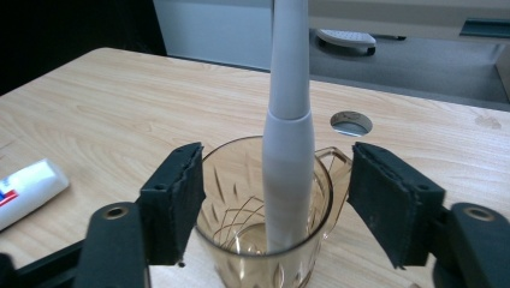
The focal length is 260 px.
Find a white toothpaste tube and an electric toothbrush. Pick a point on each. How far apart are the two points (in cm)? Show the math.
White toothpaste tube: at (40, 181), depth ≈ 24.6 cm
Electric toothbrush: at (288, 147), depth ≈ 10.8 cm
Offset across the image ≈ 21.9 cm
Depth offset = 24.6 - 10.8 = 13.8 cm
Total distance = sqrt(offset across the image^2 + depth offset^2) = sqrt(21.9^2 + 13.8^2) = 25.9 cm
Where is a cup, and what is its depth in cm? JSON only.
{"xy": [231, 229], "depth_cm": 21.2}
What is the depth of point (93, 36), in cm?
128.2
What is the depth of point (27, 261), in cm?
22.2
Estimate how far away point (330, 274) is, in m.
0.197
